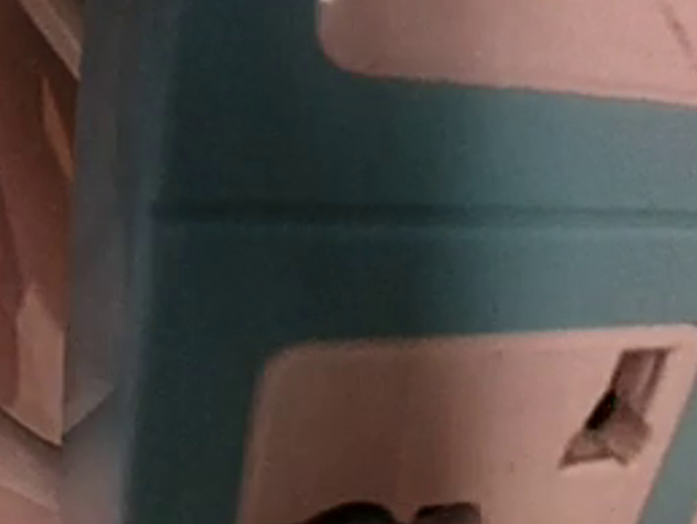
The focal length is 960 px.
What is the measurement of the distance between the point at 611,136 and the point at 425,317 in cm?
1.6

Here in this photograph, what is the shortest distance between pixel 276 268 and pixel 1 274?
3.07 inches

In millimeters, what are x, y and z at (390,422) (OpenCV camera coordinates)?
(3, 10, 61)

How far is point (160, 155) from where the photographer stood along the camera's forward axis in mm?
49

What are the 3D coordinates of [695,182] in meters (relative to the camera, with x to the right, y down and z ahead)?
(0.023, -0.005, 0.059)

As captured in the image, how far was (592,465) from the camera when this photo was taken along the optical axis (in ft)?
0.22

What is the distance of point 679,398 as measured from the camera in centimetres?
6.8

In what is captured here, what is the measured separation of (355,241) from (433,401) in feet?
0.04

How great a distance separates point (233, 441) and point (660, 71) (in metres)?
0.03

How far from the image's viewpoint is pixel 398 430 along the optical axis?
2.40 inches

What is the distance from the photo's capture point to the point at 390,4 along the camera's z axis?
0.159 feet

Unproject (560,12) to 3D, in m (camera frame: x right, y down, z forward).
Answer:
(0.012, -0.014, 0.051)

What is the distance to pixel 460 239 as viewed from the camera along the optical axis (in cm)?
5.6

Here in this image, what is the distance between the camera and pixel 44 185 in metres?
0.11

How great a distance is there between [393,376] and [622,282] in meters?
0.02

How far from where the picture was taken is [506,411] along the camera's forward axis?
0.06m

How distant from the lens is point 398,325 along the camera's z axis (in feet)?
0.19

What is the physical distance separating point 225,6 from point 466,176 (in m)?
0.02
